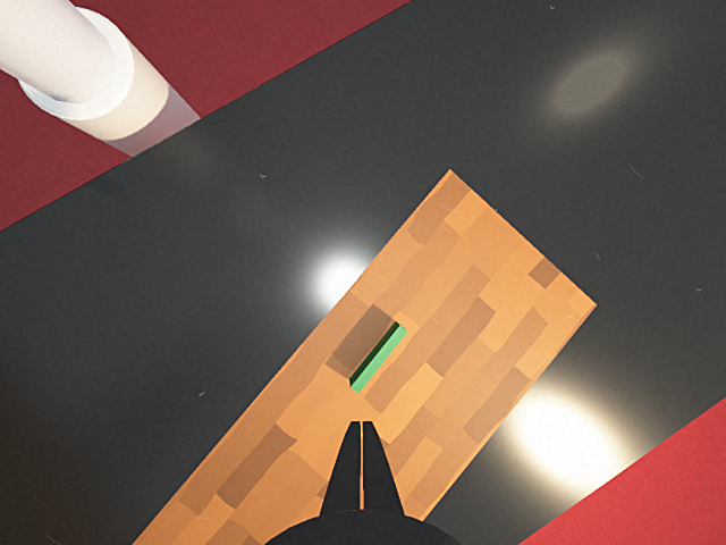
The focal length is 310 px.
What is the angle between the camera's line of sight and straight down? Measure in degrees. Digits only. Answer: 6
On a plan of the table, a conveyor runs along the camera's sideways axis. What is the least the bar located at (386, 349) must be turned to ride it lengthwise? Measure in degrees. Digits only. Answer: 51
